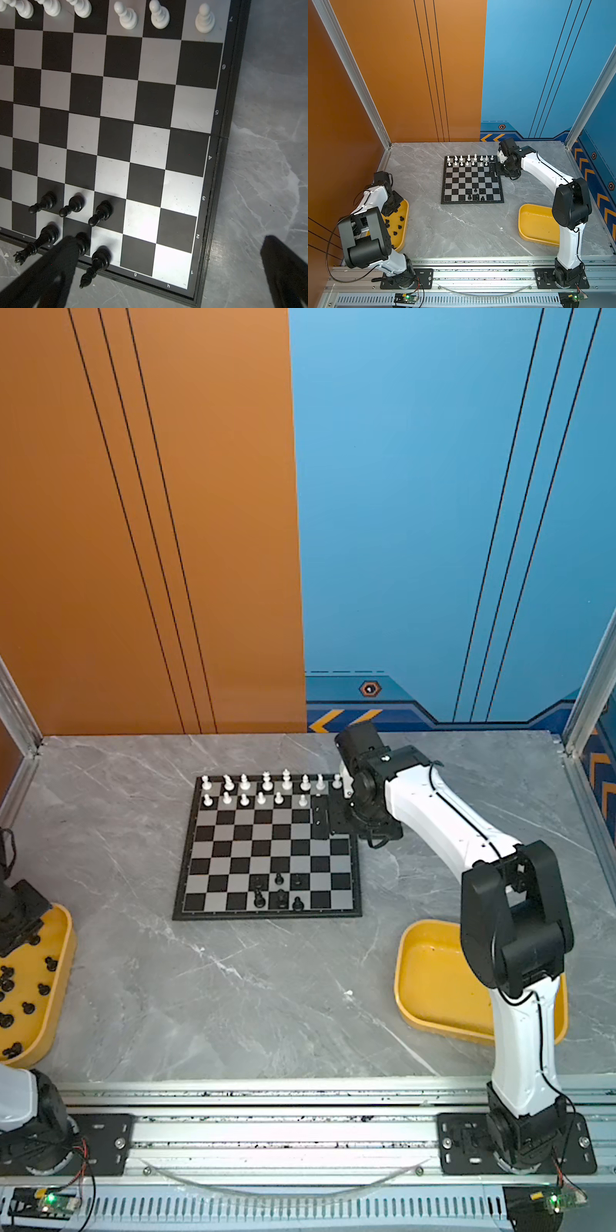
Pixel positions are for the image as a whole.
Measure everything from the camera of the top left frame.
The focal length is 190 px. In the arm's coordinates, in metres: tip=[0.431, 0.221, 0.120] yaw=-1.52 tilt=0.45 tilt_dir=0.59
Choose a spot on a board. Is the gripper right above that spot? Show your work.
Board: at (91, 95)
Spot straight below the gripper: (188, 186)
Error right in the image ≈ -0.095 m
Error up in the image ≈ 0.080 m
Image right, in the arm's axes = (cos(yaw), sin(yaw)) = (cos(-1.52), sin(-1.52)) = (0.051, -0.999)
Image up, in the arm's axes = (-sin(yaw), cos(yaw)) = (0.999, 0.051)
Move = error right × image right + error up × image up = -0.095 × (0.051, -0.999) + 0.080 × (0.999, 0.051) = (0.075, 0.099) m
New position = tip + move = (0.431, 0.221) + (0.075, 0.099) = (0.506, 0.320) m
Distance to move = √(0.075² + 0.099²) = 0.124 m
Lined up (within 0.02 m)? 0.124 ≥ 0.02, so no
